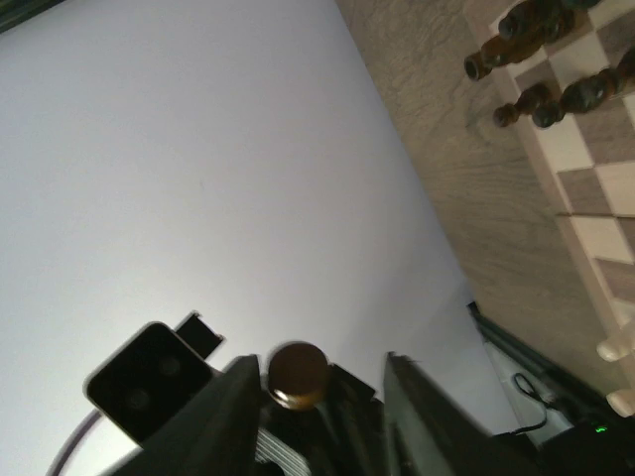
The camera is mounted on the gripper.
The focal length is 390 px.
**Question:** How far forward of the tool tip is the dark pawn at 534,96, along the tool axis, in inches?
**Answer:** 6

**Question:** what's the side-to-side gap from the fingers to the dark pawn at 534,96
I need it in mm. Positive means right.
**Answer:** 112

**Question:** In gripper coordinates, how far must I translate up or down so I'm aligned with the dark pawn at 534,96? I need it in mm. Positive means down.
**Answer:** -53

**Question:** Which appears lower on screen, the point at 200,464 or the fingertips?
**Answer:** the point at 200,464

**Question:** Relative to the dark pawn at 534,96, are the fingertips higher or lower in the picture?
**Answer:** lower

